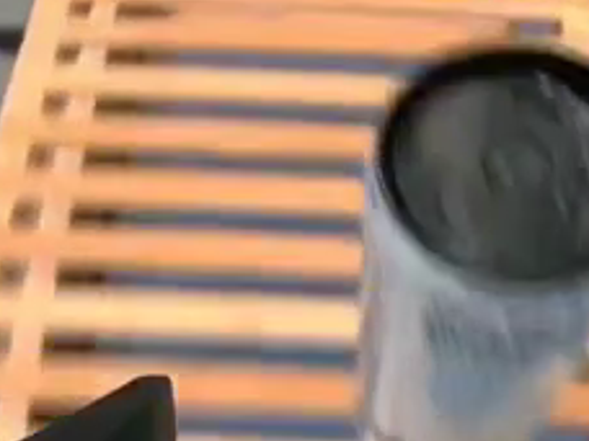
**Depth estimate for the spot at (104, 277), please. Tell me briefly.**
That's 33.7 centimeters.

**what is distance of the spot at (213, 259) to the camera
Tell me briefly.**
32.8 centimeters, roughly.

**how far is it the spot at (104, 277) to the spot at (42, 272)
Tell me briefly.**
Straight line: 2.4 centimeters.

**How much extra depth does the spot at (138, 137) have over the spot at (528, 370)? Tell me briefly.**
by 19.2 centimeters

**Estimate the distance from the camera to the spot at (1, 153). Tell me briefly.**
36.0 centimeters or so.

**Please compute the straight-line distance between the spot at (138, 137) and the spot at (528, 370). Tell me briefly.**
My estimate is 23.4 centimeters.

**Quick one: depth of the spot at (42, 272)? Tell me briefly.**
Roughly 32.8 centimeters.

